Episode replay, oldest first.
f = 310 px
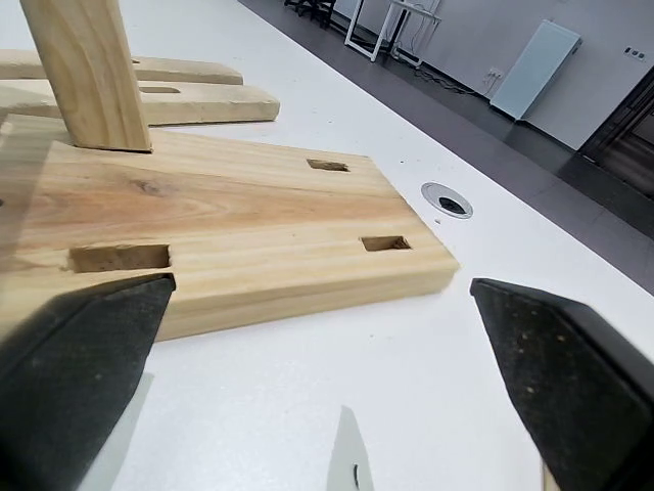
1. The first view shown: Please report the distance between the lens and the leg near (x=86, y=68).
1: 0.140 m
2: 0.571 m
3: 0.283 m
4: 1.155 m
1: 0.140 m
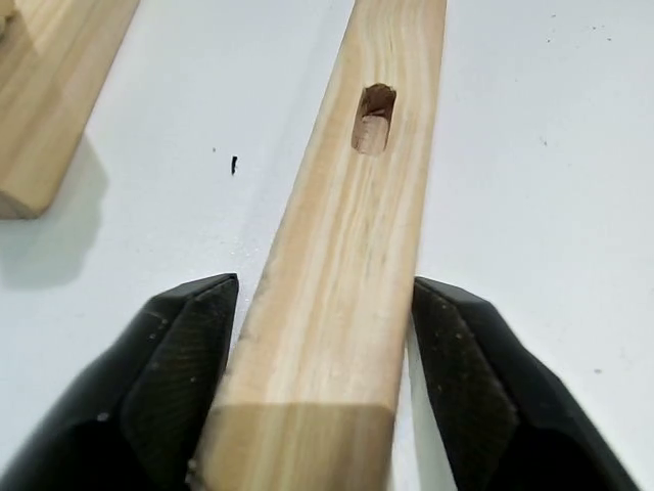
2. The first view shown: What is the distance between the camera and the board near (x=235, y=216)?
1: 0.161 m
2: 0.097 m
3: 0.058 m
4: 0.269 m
1: 0.161 m
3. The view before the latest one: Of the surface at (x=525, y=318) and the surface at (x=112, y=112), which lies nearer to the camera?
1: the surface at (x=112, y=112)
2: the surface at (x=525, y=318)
2: the surface at (x=525, y=318)
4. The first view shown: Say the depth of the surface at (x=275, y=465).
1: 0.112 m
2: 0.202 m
1: 0.112 m
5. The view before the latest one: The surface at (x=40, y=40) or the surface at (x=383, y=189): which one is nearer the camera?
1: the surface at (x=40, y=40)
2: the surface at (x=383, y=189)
1: the surface at (x=40, y=40)
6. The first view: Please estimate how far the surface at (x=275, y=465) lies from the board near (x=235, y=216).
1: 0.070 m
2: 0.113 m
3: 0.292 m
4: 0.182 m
2: 0.113 m
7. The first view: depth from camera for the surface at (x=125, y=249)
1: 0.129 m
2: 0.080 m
1: 0.129 m
